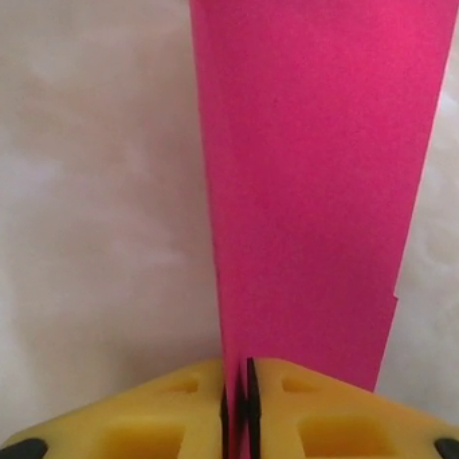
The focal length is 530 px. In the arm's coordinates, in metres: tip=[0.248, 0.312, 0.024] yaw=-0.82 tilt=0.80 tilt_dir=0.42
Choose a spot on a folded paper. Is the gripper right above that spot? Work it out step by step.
Folded paper: pixel (314, 165)
Going straight down, the gripper lands at: (217, 378)
Error right in the picture ≈ 0.021 m
Error up in the picture ≈ 0.046 m
Picture right, in the arm's axes = (cos(yaw), sin(yaw)) = (cos(-0.82), sin(-0.82)) = (0.682, -0.731)
Picture up, in the arm's axes = (-sin(yaw), cos(yaw)) = (0.731, 0.682)
Move = error right * picture right + error up * picture up = 0.021 * (0.682, -0.731) + 0.046 * (0.731, 0.682) = (0.048, 0.016) m
Goal = tip + move = (0.248, 0.312) + (0.048, 0.016) = (0.296, 0.328) m
Distance to move = sqrt(0.048^2 + 0.016^2) = 0.051 m
Lined up (within 0.02 m)? 0.051 >= 0.02, so no
